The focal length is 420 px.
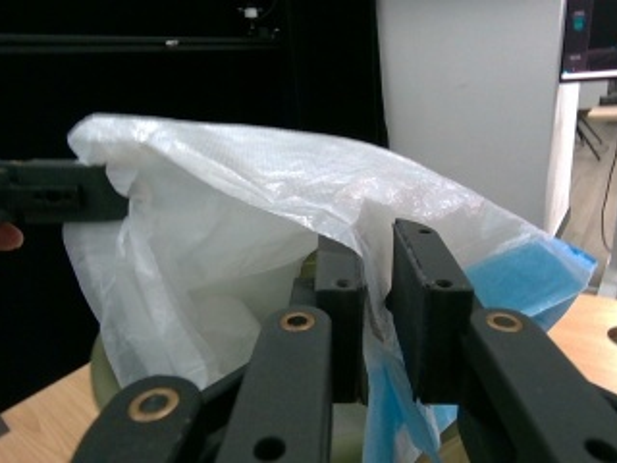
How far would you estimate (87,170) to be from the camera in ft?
0.60

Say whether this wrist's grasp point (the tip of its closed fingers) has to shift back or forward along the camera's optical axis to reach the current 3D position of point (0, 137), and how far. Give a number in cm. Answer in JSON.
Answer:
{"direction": "forward", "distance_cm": 88.8}

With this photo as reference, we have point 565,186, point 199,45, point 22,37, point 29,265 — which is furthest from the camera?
point 565,186

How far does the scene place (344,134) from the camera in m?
1.61

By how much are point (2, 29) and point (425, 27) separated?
57.59 inches

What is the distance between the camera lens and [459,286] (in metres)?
0.07

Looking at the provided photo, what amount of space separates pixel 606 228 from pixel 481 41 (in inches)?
50.77

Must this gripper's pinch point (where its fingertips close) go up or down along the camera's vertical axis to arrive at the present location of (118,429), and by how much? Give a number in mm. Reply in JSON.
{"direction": "down", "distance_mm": 18}

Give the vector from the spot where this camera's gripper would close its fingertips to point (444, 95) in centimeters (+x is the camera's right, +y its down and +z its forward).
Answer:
(57.7, -60.0, 167.6)

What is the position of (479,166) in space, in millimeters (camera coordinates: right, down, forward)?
(756, -287, 1805)

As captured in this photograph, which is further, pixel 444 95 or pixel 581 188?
pixel 581 188

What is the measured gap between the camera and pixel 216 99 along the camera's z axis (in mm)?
1426

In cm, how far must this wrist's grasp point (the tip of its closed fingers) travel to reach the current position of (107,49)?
118.5

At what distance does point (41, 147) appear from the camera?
3.485 ft

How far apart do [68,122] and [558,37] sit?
1.64 meters

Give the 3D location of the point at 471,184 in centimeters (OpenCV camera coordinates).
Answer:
(73.9, -21.5, 185.1)

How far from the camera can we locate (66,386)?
49.9cm

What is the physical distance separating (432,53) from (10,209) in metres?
1.87

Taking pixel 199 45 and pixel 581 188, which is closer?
pixel 199 45

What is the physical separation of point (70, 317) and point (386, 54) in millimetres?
1607

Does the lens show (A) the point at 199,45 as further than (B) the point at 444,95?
No

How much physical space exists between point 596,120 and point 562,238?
0.98 m

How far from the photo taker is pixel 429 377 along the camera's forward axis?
0.08m

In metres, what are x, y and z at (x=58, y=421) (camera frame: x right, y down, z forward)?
(-0.255, 0.195, 0.446)

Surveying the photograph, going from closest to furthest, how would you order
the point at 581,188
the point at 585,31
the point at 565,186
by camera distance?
the point at 585,31 < the point at 565,186 < the point at 581,188

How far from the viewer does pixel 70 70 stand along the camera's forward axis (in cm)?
106.5

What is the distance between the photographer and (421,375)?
0.08 meters
